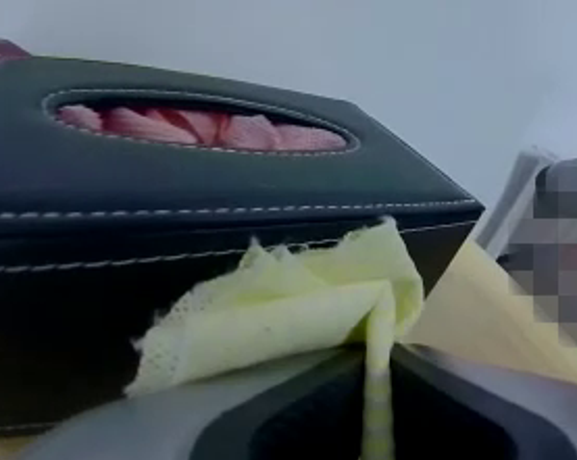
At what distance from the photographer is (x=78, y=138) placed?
4.02 inches

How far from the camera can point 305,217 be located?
10.3 centimetres

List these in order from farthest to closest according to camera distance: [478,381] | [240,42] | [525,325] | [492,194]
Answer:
[492,194] → [240,42] → [525,325] → [478,381]

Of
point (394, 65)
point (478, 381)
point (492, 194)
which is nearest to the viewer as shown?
point (478, 381)

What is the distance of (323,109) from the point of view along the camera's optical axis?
16.3 centimetres

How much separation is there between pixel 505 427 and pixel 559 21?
1.14 metres

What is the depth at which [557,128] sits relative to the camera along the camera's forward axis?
0.87m

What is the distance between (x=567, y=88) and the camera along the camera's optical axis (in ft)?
2.51

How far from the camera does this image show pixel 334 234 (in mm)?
108

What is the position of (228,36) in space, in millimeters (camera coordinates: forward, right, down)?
(503, -120, -334)

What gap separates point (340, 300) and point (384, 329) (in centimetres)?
1.8

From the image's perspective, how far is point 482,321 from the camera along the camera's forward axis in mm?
202

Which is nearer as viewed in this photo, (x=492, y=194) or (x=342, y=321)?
(x=342, y=321)

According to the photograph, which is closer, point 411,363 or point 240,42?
point 411,363

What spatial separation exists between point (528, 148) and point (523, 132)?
93 millimetres

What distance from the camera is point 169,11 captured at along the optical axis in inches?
17.88

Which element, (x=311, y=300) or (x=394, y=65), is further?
(x=394, y=65)

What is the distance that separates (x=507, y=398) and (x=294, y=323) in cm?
6.3

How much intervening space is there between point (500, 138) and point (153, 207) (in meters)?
1.07

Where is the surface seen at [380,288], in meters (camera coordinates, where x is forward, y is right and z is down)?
(0.104, 0.030, 0.020)

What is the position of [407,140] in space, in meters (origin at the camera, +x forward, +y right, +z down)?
(0.746, 0.301, -0.231)

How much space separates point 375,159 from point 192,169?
7.5 cm

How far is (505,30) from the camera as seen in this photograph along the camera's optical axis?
591mm
